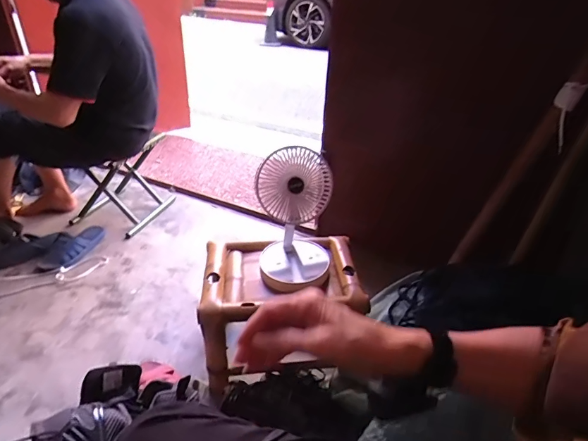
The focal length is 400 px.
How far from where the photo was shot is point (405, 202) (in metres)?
1.675

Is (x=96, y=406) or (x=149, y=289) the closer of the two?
(x=96, y=406)

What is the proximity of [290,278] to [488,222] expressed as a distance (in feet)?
1.791

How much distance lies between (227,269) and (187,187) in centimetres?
100.9

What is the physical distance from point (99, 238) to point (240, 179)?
73.2 cm

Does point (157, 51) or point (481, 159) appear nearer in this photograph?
point (481, 159)

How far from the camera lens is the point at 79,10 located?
1.017m

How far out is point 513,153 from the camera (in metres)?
1.365

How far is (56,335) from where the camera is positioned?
106.3 cm

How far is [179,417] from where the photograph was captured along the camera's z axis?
406 mm

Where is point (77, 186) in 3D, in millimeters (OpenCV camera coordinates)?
(-947, -149, 1731)

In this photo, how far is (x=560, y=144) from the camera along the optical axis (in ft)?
2.789

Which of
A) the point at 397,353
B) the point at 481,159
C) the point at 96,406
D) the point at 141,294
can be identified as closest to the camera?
the point at 397,353

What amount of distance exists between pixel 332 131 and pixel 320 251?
23.03 inches

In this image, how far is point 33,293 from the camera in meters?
1.188

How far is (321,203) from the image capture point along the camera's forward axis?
0.849m

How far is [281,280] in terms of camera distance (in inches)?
34.89

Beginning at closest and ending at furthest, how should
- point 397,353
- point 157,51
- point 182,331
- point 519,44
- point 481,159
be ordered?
1. point 397,353
2. point 519,44
3. point 182,331
4. point 481,159
5. point 157,51

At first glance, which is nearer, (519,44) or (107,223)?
(519,44)

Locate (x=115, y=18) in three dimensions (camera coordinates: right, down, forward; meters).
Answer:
(-0.492, -0.558, 1.095)

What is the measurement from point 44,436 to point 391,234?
160.2cm

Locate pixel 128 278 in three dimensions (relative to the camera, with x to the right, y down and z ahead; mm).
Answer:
(-528, 186, 1265)

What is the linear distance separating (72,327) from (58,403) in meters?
0.243
